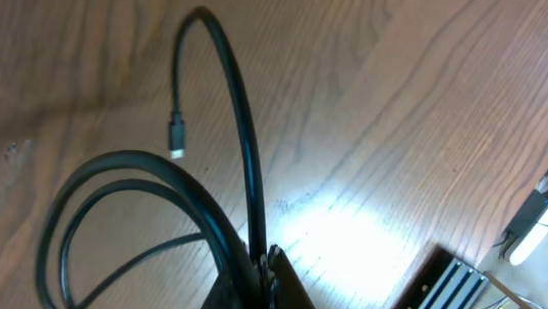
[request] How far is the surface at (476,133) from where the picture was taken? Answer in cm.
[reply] about 38 cm
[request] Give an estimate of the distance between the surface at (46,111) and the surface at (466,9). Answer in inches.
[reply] about 16 in
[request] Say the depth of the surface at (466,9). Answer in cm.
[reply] about 35 cm
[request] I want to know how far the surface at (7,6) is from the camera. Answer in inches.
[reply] about 10 in
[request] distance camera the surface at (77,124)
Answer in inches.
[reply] about 11 in
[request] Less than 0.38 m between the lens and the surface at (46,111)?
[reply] yes
